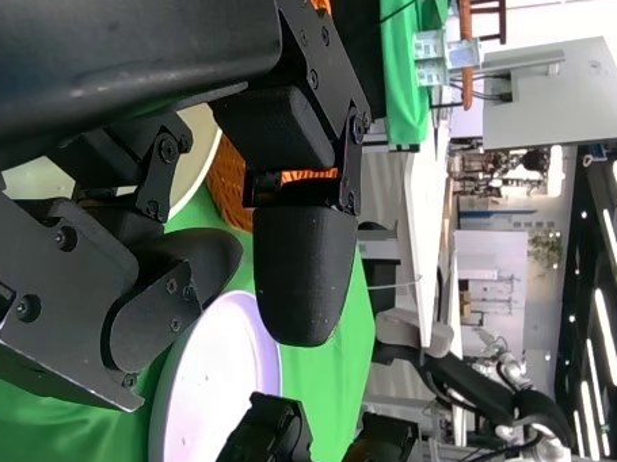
How much farther off is the spot at x=496, y=375 than the spot at x=388, y=312?
A) 0.2 m
B) 0.8 m
C) 0.4 m
D) 0.1 m
C) 0.4 m
